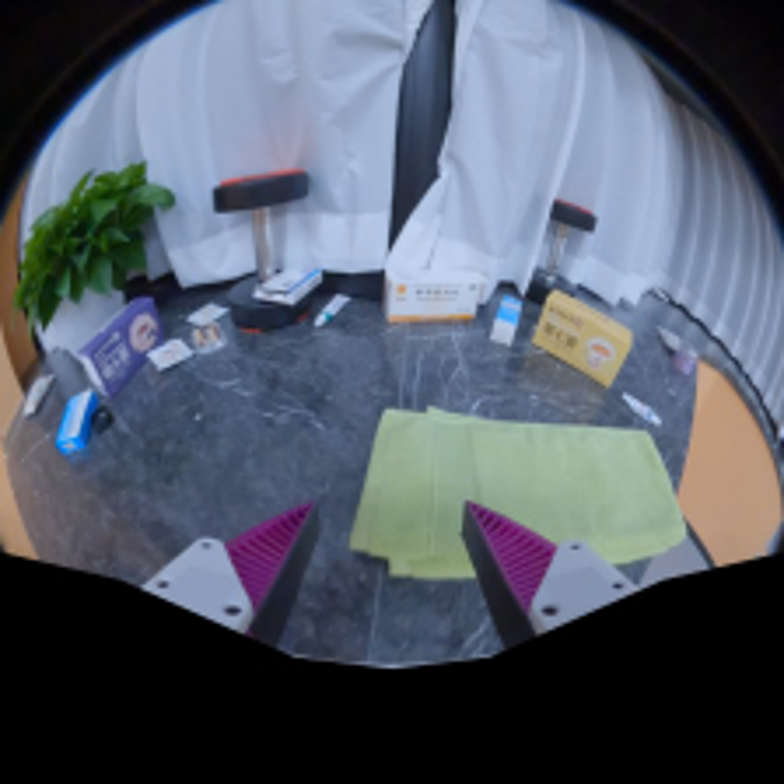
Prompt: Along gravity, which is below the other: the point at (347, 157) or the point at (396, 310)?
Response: The point at (396, 310)

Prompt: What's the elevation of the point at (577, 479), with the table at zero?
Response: 2.1 centimetres

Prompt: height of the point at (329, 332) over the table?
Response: 0.0 centimetres

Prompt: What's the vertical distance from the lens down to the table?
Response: 27.4 centimetres

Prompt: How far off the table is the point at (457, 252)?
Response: 11.3 centimetres

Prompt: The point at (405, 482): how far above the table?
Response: 2.2 centimetres

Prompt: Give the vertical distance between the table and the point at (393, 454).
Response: 2.0 centimetres

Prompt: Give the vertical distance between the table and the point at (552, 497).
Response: 2.2 centimetres

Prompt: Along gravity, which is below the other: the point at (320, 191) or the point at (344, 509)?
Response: The point at (344, 509)

